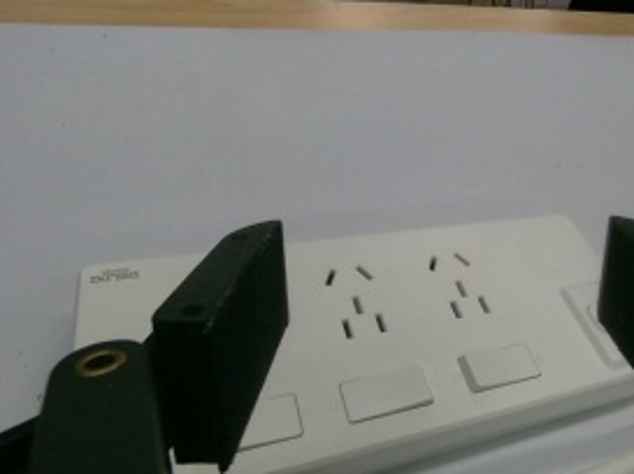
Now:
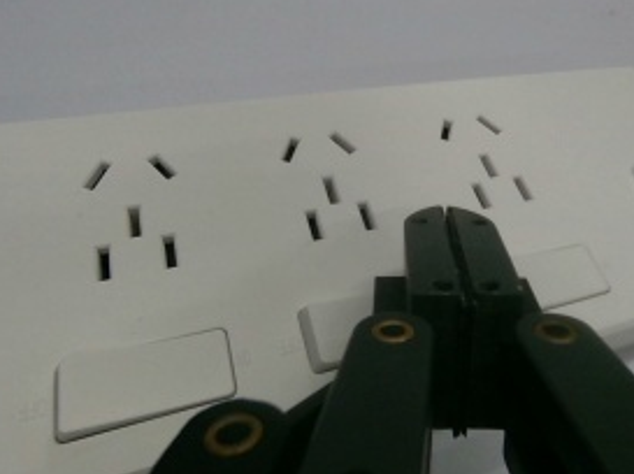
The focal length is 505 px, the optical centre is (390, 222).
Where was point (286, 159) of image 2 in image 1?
[328, 283]
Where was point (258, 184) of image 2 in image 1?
[311, 301]
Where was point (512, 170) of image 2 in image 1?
[477, 292]
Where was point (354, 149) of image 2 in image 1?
[372, 277]
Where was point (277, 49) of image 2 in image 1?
[312, 196]
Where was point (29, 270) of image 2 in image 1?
hidden
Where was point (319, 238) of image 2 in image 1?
[350, 337]
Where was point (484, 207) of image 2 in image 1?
[458, 317]
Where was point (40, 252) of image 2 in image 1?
hidden
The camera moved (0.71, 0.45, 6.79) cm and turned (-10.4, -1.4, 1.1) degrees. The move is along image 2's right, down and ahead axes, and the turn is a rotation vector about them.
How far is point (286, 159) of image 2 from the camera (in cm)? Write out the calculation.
Match in image 1: (328, 283)
Lens distortion: small
Without the rotation = (328, 283) rotated by (10.4, 1.4, -1.1) degrees = (341, 192)
Disparity in x = 341 − 286 = 55 px
Pixels from centre = 341 − 390 = -49 px
Depth = (focal length × move right − pixels from centre × move ahead) ÷ disparity = (505 × 0.71 − (-49) × 6.79) ÷ 55 = (358.55 − (-332.71)) ÷ 55 = 691.26 ÷ 55 = 12.6 cm
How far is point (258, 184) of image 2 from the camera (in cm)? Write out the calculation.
Match in image 1: (311, 301)
Lens distortion: small
Without the rotation = (311, 301) rotated by (10.4, 1.4, -1.1) degrees = (325, 210)
Disparity in x = 325 − 258 = 67 px
Pixels from centre = 325 − 390 = -65 px
Depth = (focal length × move right − pixels from centre × move ahead) ÷ disparity = (505 × 0.71 − (-65) × 6.79) ÷ 67 = (358.55 − (-441.35)) ÷ 67 = 799.9 ÷ 67 = 11.9 cm
